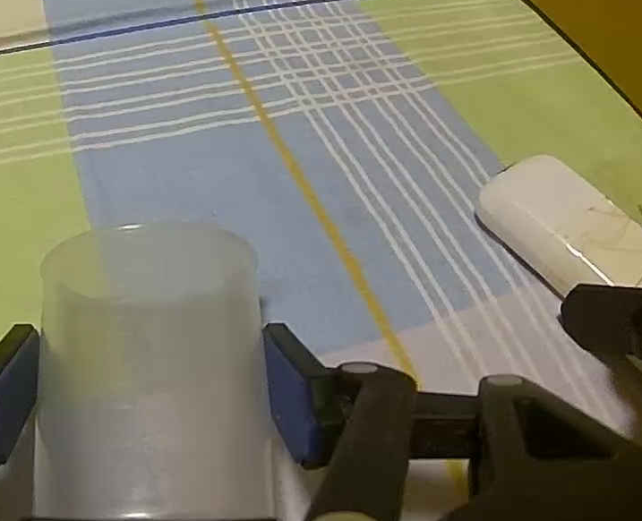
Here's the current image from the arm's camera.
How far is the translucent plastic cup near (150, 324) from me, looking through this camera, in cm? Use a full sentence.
The camera sees the translucent plastic cup near (150, 324) at a depth of 13.5 centimetres.
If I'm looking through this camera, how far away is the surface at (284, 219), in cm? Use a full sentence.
Measured from the camera, the surface at (284, 219) is 20.9 centimetres away.
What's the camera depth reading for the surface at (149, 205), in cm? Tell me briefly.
The surface at (149, 205) is at a depth of 20.5 centimetres.
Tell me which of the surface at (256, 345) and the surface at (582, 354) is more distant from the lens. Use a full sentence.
Of the surface at (256, 345) and the surface at (582, 354), the more remote from the camera is the surface at (582, 354).
